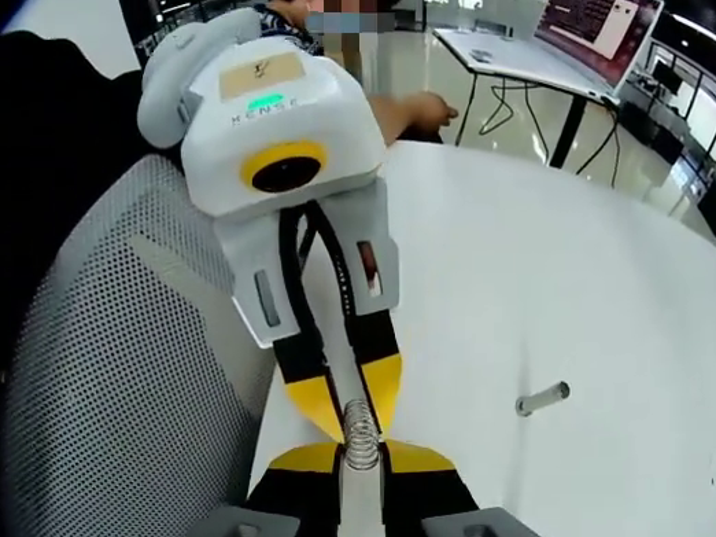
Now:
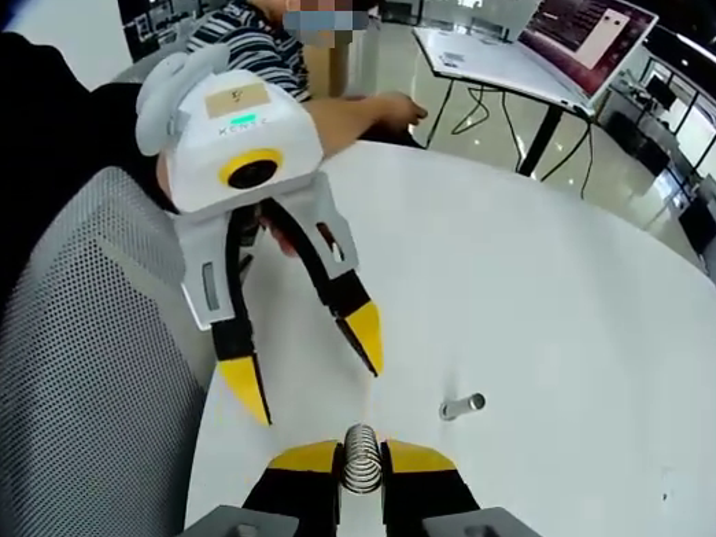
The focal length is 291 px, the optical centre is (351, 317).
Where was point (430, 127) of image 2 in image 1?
[457, 128]
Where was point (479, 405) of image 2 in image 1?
[564, 395]
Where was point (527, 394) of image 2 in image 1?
[593, 385]
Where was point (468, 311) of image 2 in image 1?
[531, 303]
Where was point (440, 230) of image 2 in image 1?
[494, 224]
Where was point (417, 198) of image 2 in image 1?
[466, 194]
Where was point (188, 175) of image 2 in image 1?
moved
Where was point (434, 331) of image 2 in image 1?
[502, 326]
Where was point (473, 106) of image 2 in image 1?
[497, 105]
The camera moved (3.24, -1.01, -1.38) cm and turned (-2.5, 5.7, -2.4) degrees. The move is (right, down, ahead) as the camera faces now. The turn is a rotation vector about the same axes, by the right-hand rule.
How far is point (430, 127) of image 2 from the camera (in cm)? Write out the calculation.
In image 1: (457, 128)
Lens distortion: too large to triangulate
Estimated depth ≈ 71.7 cm
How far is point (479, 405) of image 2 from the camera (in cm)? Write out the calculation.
In image 1: (564, 395)
Lens distortion: too large to triangulate
Estimated depth ≈ 16.6 cm
